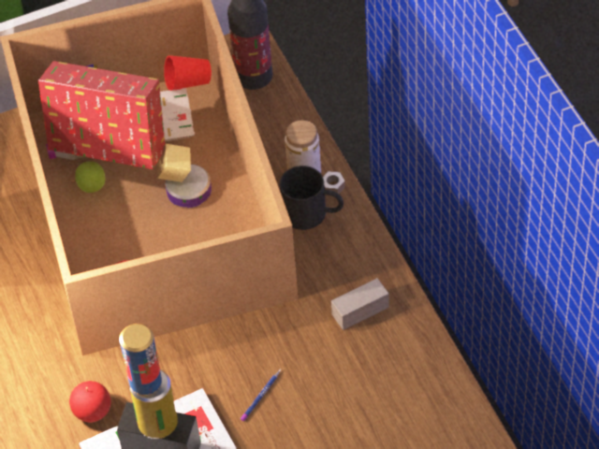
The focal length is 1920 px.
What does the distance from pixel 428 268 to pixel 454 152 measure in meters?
0.540

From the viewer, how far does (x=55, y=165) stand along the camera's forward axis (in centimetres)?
368.7

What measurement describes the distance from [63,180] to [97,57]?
24.8 centimetres

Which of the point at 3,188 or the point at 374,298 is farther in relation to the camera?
the point at 3,188

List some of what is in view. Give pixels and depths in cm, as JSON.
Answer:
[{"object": "pen", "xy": [259, 397], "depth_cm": 333.9}, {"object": "box", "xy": [102, 114], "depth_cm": 349.8}]

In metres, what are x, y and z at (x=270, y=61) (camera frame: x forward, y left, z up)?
(3.755, 0.058, 0.320)

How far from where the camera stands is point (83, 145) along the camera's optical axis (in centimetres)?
356.1

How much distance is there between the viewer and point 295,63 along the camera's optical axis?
4.765 m

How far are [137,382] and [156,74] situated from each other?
0.910 m

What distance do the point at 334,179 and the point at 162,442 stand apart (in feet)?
2.269

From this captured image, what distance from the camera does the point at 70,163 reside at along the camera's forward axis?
3688 millimetres

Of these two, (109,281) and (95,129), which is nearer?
(109,281)

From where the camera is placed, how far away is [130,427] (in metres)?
3.195

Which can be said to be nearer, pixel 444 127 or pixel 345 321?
pixel 345 321

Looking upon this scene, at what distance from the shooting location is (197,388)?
3.365 meters

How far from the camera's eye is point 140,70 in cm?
376.0

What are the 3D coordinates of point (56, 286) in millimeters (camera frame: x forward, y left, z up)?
(3514, 445, -114)

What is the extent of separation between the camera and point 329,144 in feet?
12.102
